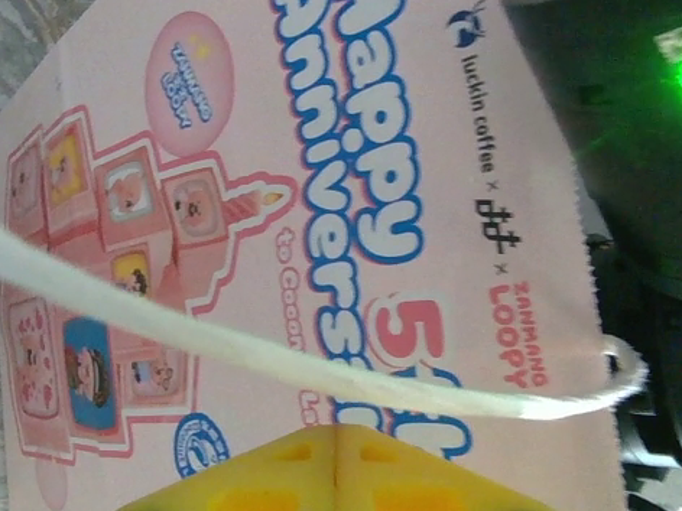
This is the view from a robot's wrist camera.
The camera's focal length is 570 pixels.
Operator: Do you think point (140, 15) or point (19, 0) is closer to the camera?
A. point (140, 15)
B. point (19, 0)
Robot: A
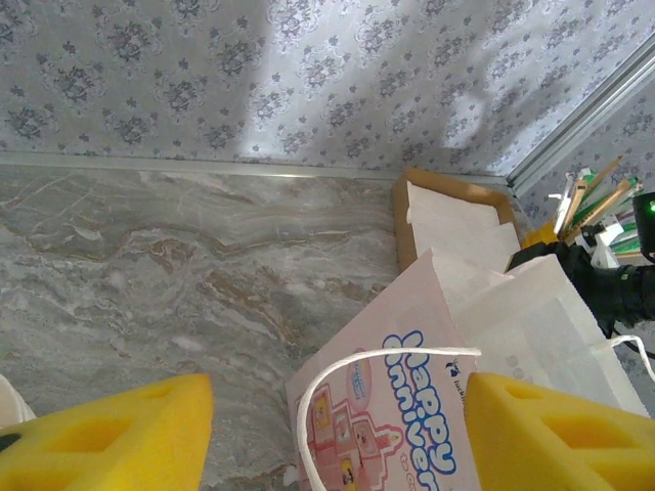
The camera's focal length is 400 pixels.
Operator: Do you think point (238, 264) or point (415, 272) is closer to the camera?
A. point (238, 264)
B. point (415, 272)
Robot: B
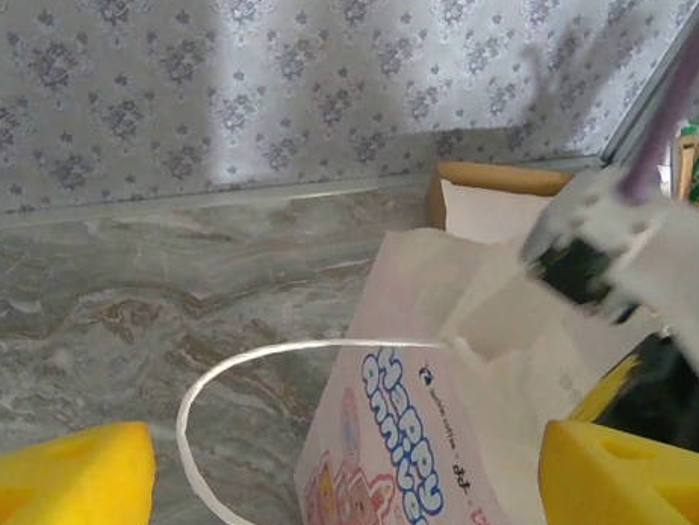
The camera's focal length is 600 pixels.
Operator: Do you think point (462, 490) or point (332, 250) is closer to the camera?
A. point (332, 250)
B. point (462, 490)
Robot: B
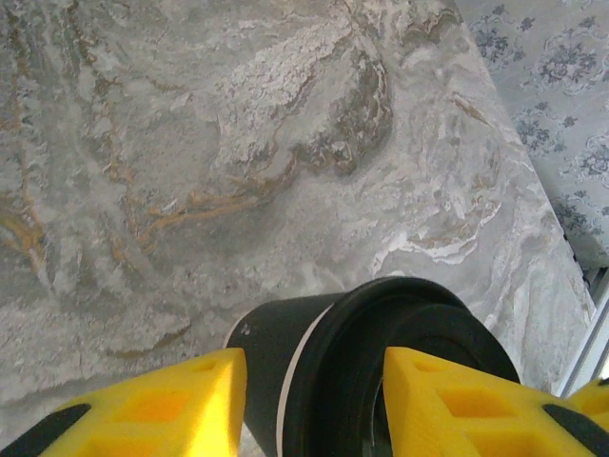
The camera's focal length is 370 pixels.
Operator: Do you think point (215, 406) or point (579, 67) is closer to the camera?
A. point (215, 406)
B. point (579, 67)
Robot: A
